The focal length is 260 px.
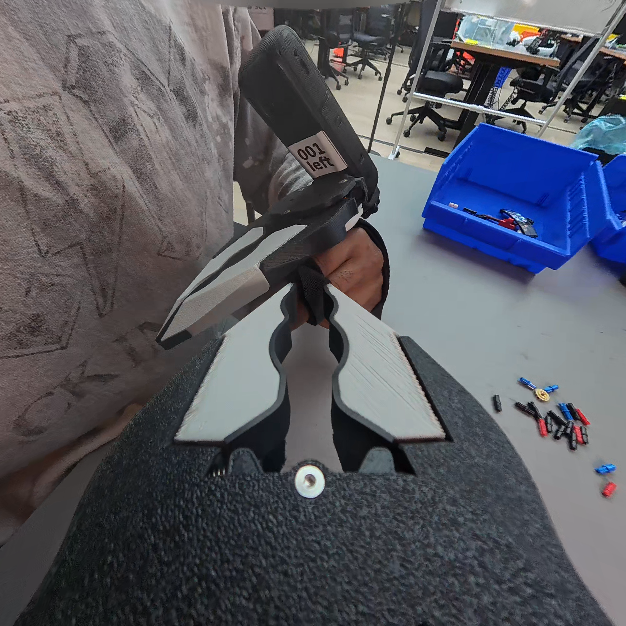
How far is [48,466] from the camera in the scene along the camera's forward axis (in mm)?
192

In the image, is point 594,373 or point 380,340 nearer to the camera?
point 380,340

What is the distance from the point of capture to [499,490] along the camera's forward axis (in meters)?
0.054

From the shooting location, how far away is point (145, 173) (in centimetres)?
17.3

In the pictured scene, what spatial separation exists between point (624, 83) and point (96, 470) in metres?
2.877

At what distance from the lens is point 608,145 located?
1.711 m

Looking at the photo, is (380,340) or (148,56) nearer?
(380,340)

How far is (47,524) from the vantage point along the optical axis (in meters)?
0.177

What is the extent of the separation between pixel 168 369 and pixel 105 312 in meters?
0.071

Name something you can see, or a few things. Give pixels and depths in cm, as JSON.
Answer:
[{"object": "grey table", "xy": [457, 321], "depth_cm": 32.8}, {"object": "blue bin", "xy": [508, 203], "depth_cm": 54.6}]

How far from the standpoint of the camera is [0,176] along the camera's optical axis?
0.114 meters

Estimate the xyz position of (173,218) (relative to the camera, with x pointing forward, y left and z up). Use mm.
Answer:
(202, 107, 73)

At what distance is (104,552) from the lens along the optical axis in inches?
1.77

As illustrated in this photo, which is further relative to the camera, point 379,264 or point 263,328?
point 379,264

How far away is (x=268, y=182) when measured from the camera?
0.368 m

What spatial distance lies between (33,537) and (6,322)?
15.2 centimetres

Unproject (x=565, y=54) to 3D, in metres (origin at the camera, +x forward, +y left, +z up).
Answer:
(3.452, -3.315, 3.401)

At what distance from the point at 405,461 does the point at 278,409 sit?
0.033 m
